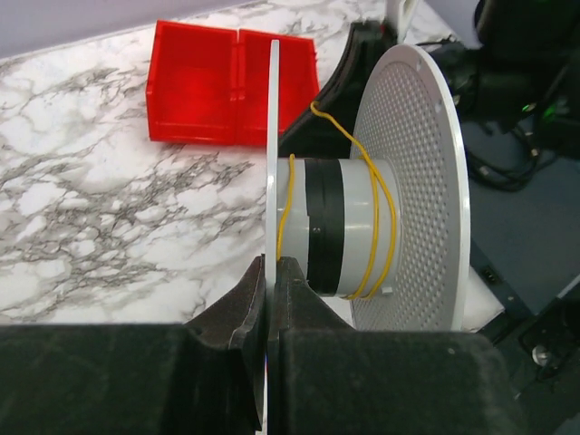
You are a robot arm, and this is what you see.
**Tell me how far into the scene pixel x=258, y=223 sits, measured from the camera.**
Roughly 50.9 centimetres.

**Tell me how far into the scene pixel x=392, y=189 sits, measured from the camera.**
Roughly 17.2 centimetres.

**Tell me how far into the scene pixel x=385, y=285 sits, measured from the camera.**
Roughly 17.7 centimetres.

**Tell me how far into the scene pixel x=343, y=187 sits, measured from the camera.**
Roughly 17.7 centimetres.

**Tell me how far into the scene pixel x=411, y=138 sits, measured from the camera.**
Roughly 15.7 centimetres.

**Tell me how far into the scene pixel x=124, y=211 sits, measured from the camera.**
Roughly 48.2 centimetres.

